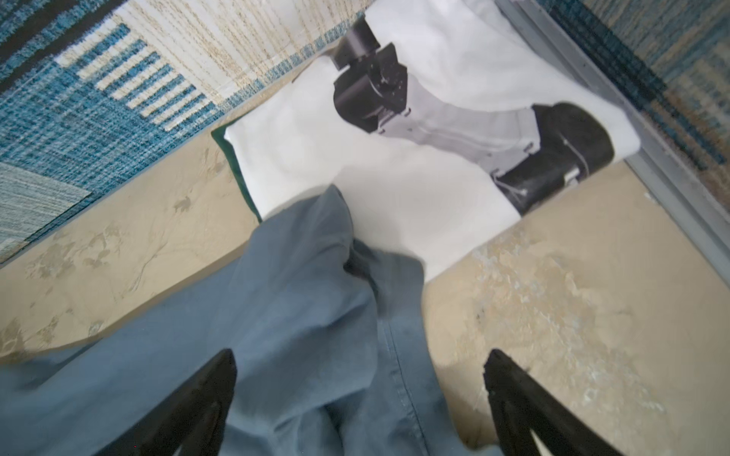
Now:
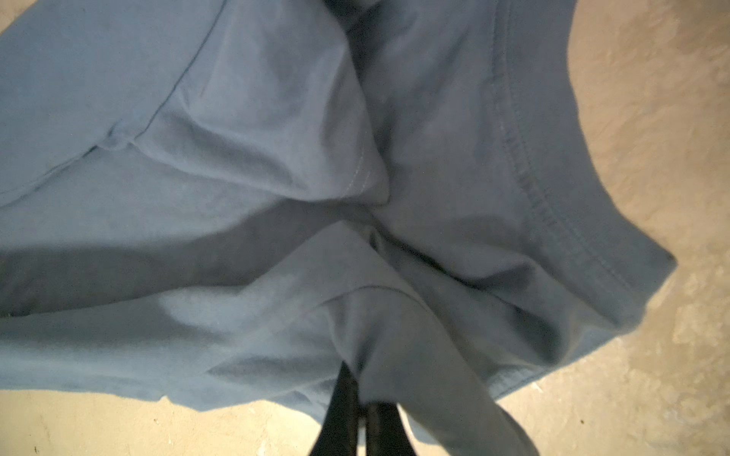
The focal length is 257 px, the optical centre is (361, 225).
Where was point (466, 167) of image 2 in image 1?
[391, 439]
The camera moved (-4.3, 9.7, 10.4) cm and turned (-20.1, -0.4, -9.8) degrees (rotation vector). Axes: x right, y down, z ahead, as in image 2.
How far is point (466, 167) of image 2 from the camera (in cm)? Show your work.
Same point in image 1: (391, 439)
Lens distortion: small, but non-square pixels can throw off triangulation
Estimated depth ≈ 11.6 cm
